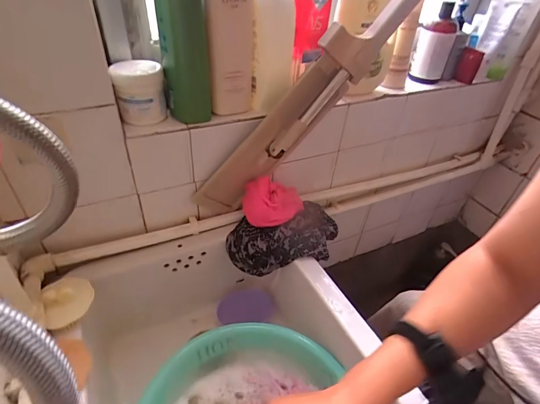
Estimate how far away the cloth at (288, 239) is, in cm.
62.6
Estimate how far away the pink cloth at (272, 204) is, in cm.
60.8
